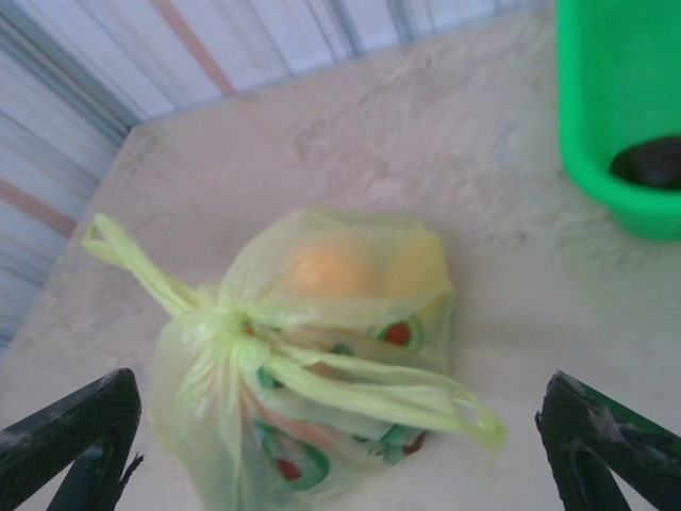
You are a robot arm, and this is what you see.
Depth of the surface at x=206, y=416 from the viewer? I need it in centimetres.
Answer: About 26.3 centimetres.
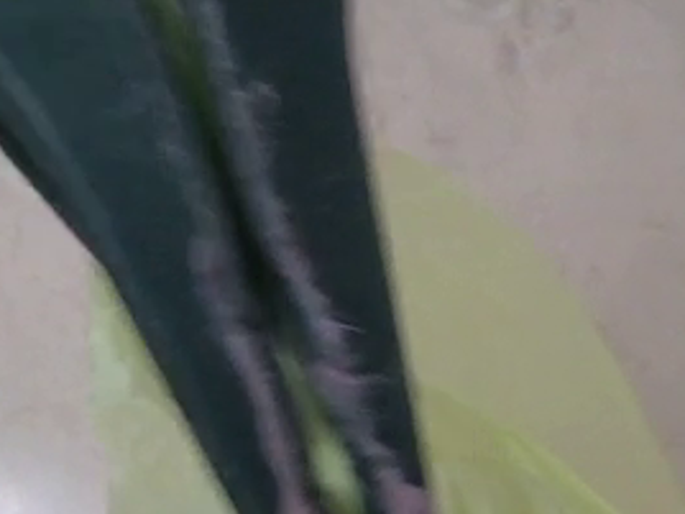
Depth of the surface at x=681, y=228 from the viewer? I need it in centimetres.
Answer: About 39.6 centimetres.
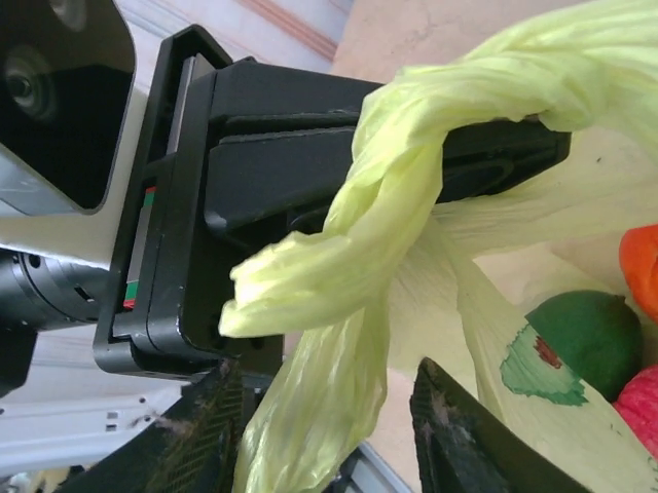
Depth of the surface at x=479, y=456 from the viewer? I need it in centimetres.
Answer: About 6.1 centimetres.
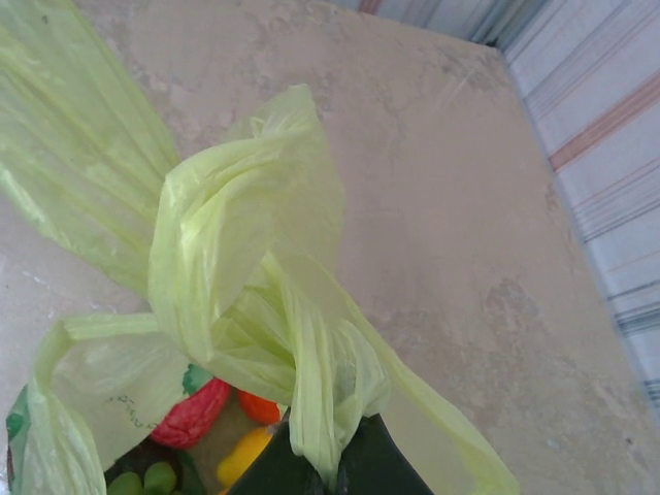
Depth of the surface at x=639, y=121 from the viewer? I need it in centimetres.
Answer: About 53.2 centimetres.
